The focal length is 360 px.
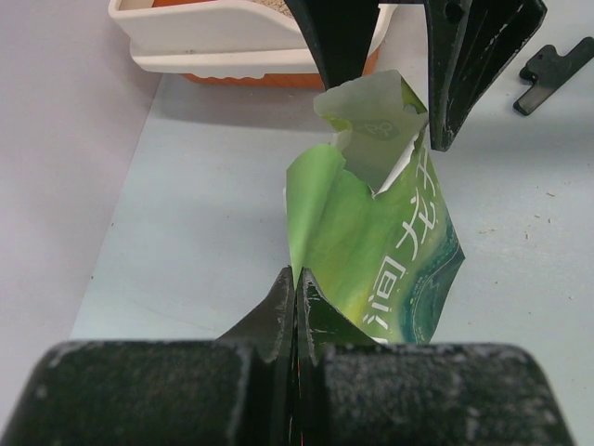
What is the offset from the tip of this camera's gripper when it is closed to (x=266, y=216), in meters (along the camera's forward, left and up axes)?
(0.356, 0.045, 0.030)

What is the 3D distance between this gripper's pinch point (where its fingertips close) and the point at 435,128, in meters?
0.119

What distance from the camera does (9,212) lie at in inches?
18.89

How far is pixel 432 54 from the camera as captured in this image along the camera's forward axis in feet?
0.578

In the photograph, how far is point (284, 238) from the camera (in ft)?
1.599

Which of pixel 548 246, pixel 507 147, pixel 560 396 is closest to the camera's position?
pixel 560 396

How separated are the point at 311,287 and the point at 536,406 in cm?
9.2

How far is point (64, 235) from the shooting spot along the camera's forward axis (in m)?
0.551

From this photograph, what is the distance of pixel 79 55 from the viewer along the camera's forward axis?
521 mm

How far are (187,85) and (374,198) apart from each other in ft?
1.747

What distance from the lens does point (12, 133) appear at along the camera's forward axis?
18.35 inches

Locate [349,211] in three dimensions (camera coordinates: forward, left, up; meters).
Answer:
(0.187, -0.025, 0.008)

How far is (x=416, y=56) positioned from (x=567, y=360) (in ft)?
1.272

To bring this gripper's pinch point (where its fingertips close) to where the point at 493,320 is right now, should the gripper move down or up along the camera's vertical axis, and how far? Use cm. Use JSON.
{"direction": "down", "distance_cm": 7.9}

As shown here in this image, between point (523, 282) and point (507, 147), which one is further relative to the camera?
point (507, 147)

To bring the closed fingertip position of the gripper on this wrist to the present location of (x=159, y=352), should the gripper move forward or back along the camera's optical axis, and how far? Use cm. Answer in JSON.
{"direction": "back", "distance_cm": 11.5}

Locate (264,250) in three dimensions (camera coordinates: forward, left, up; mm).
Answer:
(494, 48, -33)

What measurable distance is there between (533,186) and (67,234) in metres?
0.634

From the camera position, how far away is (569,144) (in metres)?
0.381

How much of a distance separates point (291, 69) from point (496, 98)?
241mm

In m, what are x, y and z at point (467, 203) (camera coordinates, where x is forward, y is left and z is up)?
(0.407, -0.188, 0.025)

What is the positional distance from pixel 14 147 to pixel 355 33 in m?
0.471

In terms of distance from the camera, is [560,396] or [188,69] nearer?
[560,396]

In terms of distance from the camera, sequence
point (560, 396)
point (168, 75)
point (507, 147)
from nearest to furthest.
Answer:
point (560, 396) → point (507, 147) → point (168, 75)

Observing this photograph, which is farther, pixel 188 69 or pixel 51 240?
pixel 51 240

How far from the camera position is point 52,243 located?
537 millimetres

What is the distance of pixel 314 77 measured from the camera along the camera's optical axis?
0.475 metres
